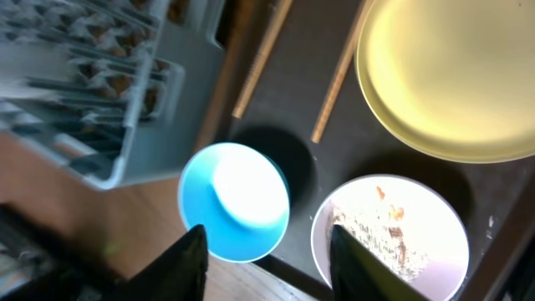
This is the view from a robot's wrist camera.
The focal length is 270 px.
> How far above or below the gripper's pointing line does the round yellow plate seen at (445, 55) sit in the in-hand camera, in inches?
up by 1.9
> my fingertips and the light blue bowl seen at (244, 237): how far apart, in inches?
8.5
> How far to the left or right of where the gripper is pointing is the round yellow plate seen at (445, 55), in inches?
right by 6.2
